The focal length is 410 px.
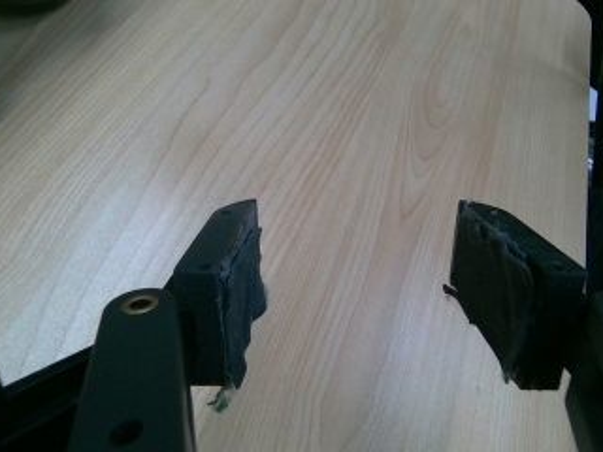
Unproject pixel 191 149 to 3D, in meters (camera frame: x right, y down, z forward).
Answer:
(-0.054, -0.037, 0.203)

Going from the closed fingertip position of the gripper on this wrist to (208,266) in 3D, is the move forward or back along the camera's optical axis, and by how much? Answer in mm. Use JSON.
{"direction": "back", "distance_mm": 37}

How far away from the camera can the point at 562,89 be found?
0.330m

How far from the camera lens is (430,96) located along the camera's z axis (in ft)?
0.898

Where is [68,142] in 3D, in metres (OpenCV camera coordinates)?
(-0.104, -0.037, 0.186)

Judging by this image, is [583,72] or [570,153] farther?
[583,72]

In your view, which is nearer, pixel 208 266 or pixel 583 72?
pixel 208 266

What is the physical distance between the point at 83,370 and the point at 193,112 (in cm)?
16.7

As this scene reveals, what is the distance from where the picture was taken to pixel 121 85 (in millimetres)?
206

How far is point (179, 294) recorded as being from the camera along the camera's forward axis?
74 millimetres

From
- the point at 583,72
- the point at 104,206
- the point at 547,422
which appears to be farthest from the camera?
the point at 583,72

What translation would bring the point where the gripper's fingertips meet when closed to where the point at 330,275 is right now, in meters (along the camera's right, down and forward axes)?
(0.000, 0.022, 0.086)

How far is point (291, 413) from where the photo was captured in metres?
0.167

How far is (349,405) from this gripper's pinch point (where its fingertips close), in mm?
99

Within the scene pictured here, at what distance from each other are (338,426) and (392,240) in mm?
95

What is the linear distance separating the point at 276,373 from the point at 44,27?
202mm

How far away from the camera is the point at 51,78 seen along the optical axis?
19.6 cm

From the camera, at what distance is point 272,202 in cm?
20.4

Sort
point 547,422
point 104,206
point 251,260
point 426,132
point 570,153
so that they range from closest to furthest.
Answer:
point 251,260 < point 104,206 < point 547,422 < point 426,132 < point 570,153

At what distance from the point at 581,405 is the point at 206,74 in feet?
0.715

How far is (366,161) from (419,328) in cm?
9.6

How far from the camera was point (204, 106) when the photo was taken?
215 millimetres

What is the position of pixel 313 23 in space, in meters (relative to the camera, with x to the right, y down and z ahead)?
(0.008, -0.133, 0.267)

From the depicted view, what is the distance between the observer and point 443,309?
0.683ft

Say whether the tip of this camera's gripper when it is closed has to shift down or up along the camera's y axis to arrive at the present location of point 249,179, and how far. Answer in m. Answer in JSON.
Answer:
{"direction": "up", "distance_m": 0.025}

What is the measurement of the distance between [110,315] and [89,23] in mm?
206

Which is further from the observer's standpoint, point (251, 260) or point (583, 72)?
point (583, 72)
